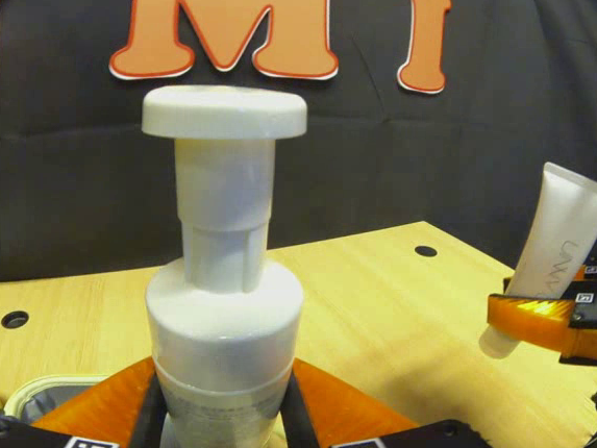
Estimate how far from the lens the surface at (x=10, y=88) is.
0.320 m

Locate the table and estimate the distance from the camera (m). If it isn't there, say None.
(x=393, y=329), 0.516 m

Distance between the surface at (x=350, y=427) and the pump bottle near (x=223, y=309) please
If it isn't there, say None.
0.062 m

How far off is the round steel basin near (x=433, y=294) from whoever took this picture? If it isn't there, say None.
None

